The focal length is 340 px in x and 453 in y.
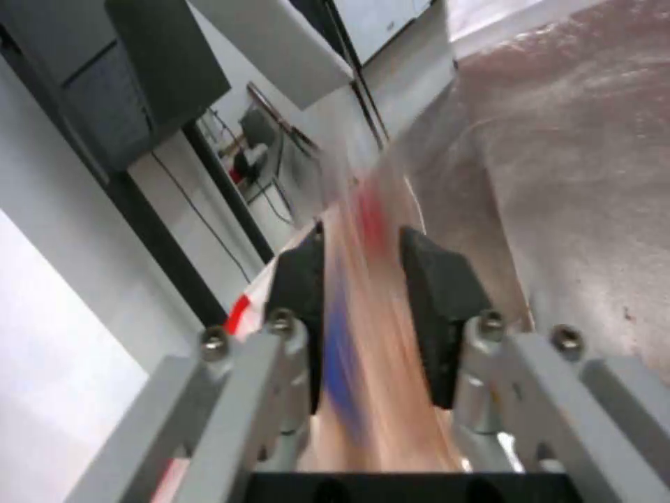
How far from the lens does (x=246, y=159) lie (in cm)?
193.3

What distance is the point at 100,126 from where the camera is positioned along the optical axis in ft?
2.043

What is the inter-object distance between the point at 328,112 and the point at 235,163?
3.356 feet

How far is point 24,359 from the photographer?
0.641 metres

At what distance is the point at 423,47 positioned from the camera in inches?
103.70

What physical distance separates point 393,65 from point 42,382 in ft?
8.458

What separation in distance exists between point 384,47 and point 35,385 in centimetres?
249.6

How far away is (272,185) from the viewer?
1816 millimetres

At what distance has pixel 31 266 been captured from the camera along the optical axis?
0.579 meters

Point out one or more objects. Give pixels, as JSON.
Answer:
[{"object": "blurred tray", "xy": [369, 365]}]

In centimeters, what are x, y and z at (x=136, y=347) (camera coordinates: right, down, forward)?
(-41.0, 14.6, 69.6)

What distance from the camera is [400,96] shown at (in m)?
2.758

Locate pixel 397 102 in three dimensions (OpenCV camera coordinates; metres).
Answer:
(0.497, -0.914, 2.770)

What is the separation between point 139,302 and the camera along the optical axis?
0.739 m

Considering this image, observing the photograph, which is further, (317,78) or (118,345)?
(317,78)

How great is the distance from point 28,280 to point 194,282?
27.8cm

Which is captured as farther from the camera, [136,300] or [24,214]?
[136,300]

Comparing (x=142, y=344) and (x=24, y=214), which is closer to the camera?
(x=24, y=214)
